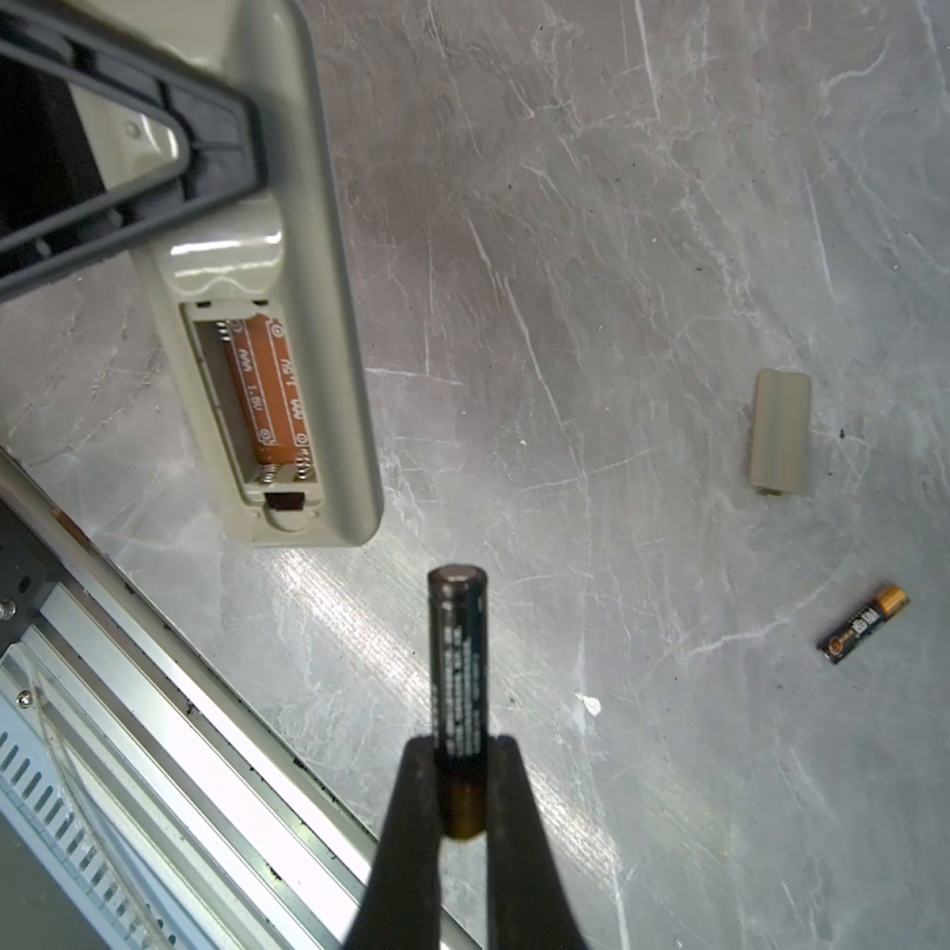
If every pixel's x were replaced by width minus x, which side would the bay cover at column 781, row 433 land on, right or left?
Left
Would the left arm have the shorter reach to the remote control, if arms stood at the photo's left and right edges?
Yes
